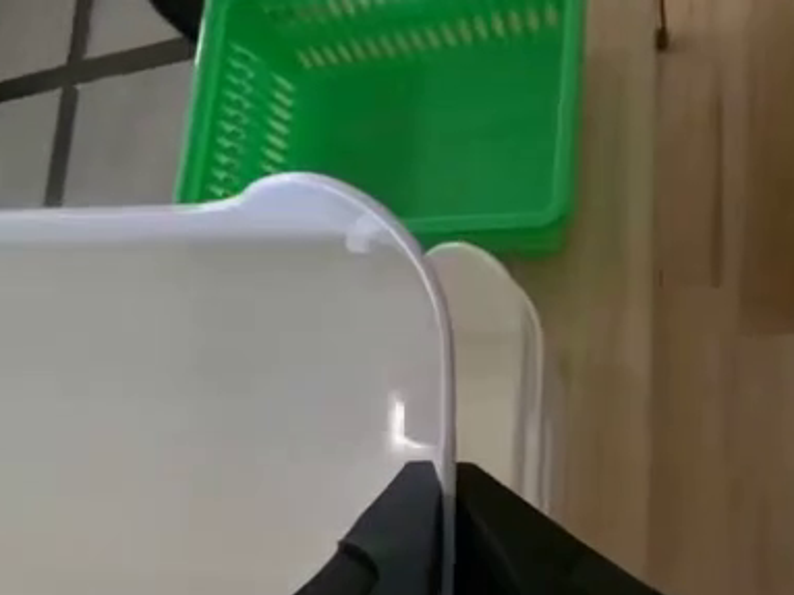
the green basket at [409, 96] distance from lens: 345 mm
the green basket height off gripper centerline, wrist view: 75 mm up
